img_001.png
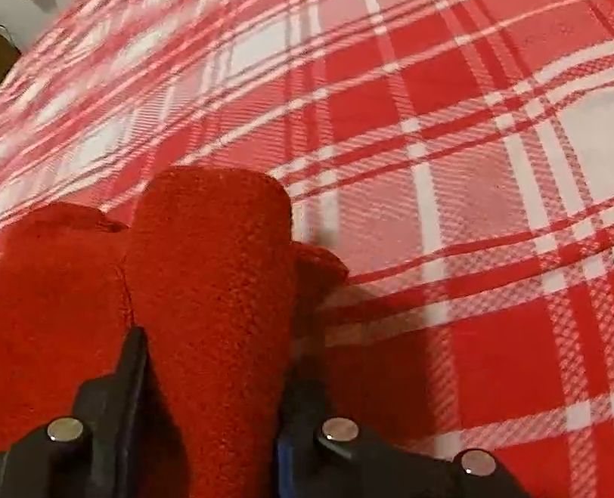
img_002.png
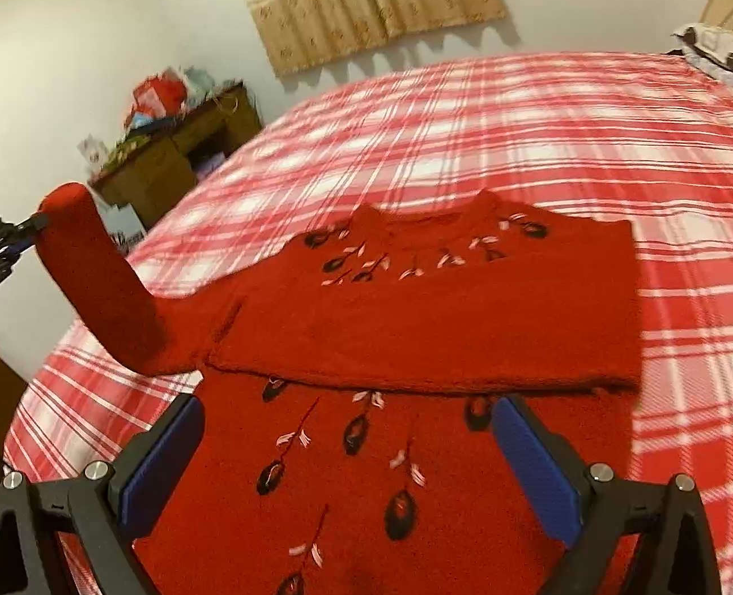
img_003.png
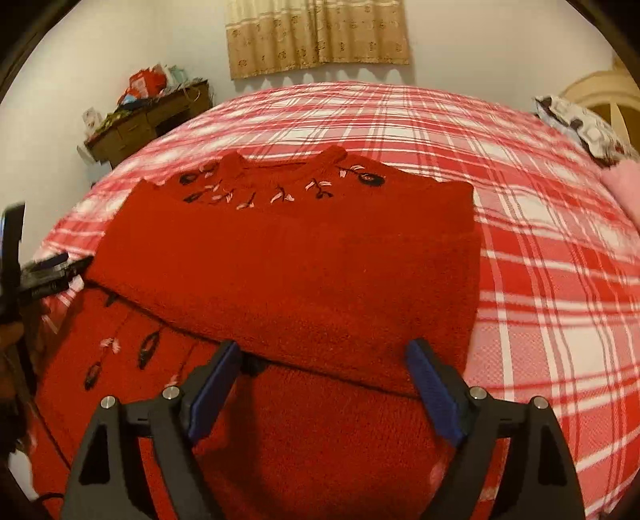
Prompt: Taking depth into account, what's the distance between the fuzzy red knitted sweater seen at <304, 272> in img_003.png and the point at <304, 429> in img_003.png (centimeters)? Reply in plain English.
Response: 8.6cm

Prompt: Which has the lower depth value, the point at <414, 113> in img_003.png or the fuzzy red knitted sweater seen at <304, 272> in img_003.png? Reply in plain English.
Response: The fuzzy red knitted sweater seen at <304, 272> in img_003.png, it seems.

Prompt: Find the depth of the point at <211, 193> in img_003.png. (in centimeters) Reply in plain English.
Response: 25.4cm from the camera.

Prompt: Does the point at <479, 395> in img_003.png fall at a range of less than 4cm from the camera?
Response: Nope

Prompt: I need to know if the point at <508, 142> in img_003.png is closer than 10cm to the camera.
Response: Nope

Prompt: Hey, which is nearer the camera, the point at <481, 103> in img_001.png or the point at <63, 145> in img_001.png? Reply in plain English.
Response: The point at <481, 103> in img_001.png is closer to the camera.

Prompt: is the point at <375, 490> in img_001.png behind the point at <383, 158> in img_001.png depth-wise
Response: Nope

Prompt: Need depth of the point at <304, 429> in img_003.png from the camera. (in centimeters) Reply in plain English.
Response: That's 9.3cm.

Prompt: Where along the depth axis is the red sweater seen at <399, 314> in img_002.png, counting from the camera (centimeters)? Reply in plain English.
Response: About 28.9cm from the camera.

